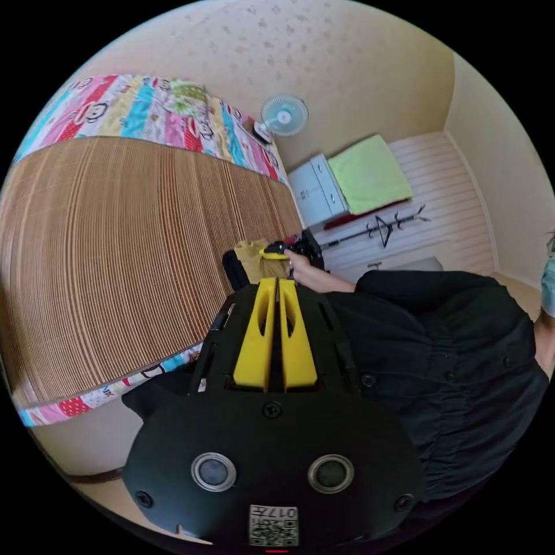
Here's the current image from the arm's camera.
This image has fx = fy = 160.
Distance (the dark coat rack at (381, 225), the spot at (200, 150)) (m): 2.17
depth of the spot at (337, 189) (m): 1.78
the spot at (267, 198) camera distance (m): 0.89
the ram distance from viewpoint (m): Not in view.
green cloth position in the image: (370, 173)
